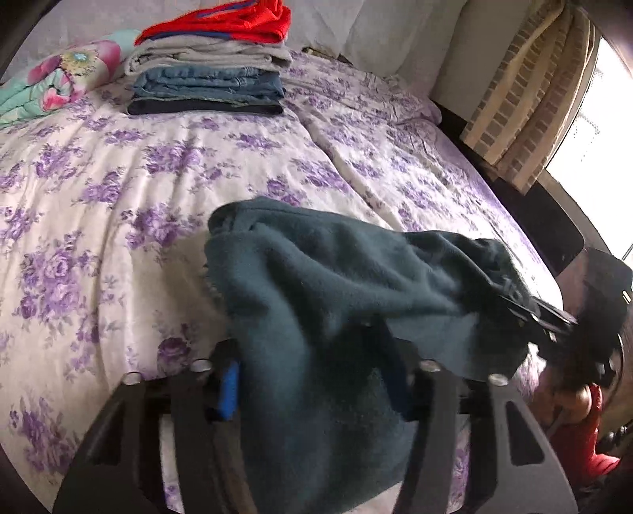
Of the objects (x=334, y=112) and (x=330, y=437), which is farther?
(x=334, y=112)

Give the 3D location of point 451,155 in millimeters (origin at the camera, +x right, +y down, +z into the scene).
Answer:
(428, -326, 620)

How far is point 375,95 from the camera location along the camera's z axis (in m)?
0.633

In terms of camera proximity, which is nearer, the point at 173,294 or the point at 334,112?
the point at 173,294

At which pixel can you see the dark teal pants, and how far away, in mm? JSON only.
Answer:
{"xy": [336, 301], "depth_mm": 112}

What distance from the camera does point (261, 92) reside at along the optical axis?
1.008ft

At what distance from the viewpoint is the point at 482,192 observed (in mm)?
551

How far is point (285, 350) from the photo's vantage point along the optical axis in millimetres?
95

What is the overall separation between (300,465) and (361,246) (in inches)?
4.52

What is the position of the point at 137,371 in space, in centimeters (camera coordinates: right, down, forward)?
(-8.1, 5.1, 8.1)

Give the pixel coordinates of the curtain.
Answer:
(526, 91)

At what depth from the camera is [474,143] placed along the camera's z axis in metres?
0.585

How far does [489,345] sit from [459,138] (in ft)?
2.711

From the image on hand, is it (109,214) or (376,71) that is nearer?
(109,214)

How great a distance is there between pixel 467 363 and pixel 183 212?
0.225 m

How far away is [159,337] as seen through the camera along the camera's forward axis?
0.096 meters

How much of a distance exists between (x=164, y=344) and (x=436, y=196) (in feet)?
1.340

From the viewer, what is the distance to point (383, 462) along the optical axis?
75 mm

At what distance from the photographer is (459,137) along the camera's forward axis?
2.209 feet

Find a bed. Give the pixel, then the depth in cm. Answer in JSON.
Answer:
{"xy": [119, 190], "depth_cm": 14.4}
